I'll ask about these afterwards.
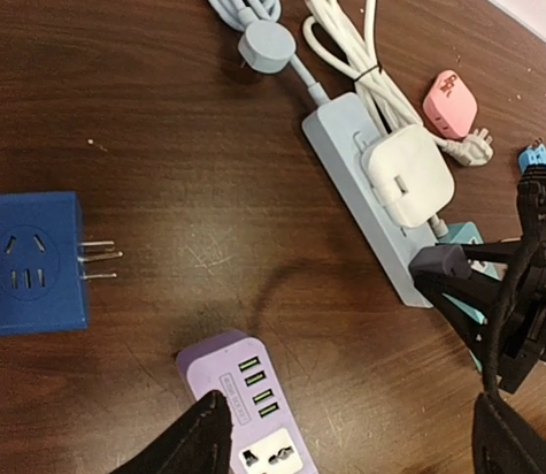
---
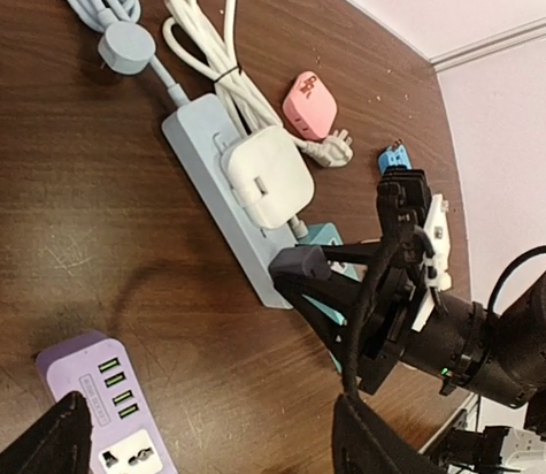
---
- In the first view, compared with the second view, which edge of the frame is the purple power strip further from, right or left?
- Left.
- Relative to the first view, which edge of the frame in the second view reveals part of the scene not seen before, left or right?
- Right.
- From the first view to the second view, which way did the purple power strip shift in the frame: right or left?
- Left.
